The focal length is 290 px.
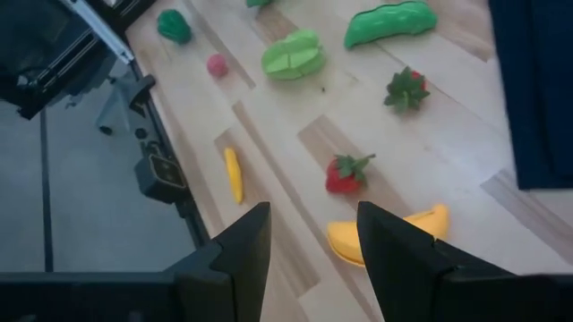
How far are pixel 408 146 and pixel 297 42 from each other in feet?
0.534

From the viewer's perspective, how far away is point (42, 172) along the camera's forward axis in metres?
2.187

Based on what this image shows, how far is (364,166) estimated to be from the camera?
10.26 inches

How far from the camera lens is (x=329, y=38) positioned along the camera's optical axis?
354 millimetres

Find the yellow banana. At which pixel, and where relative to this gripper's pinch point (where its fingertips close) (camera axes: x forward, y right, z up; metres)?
[345,239], offset (0.122, 0.035, -0.042)

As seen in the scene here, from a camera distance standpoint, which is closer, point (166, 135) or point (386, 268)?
point (386, 268)

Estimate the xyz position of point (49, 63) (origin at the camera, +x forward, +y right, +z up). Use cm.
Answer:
(63.3, -52.2, 21.7)

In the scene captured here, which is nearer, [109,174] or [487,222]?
[487,222]

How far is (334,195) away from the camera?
0.278 metres

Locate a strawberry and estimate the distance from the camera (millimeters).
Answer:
[347, 173], 245 millimeters

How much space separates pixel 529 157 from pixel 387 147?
4.19 inches

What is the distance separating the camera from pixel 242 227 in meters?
0.082

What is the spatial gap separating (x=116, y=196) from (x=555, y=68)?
6.335 feet

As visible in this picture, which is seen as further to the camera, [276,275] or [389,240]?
[276,275]

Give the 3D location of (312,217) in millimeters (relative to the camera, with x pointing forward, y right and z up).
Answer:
(279, 23, -52)

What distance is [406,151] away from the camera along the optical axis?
0.870 feet

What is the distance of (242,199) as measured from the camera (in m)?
0.315

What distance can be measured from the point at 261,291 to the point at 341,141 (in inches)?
8.87

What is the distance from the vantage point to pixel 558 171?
20.8 cm
